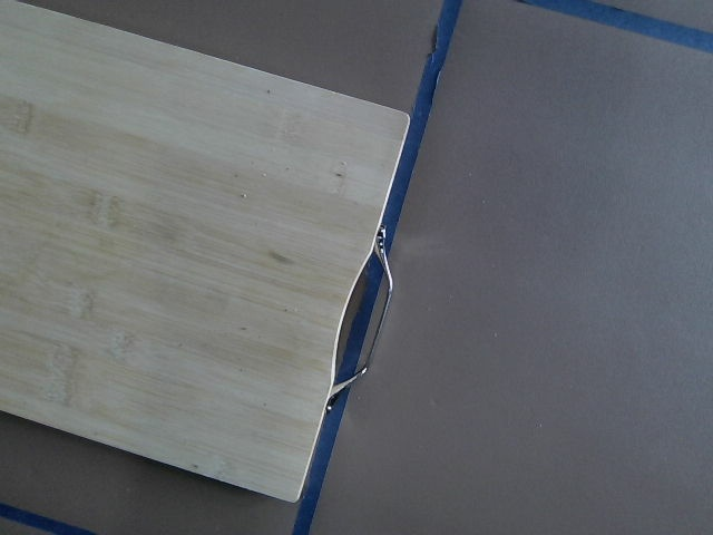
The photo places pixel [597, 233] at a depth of 30.1 centimeters.
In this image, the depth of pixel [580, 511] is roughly 31.4 centimeters.
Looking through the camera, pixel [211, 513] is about 32.7 centimeters away.
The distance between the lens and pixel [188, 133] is 30.1 centimeters.
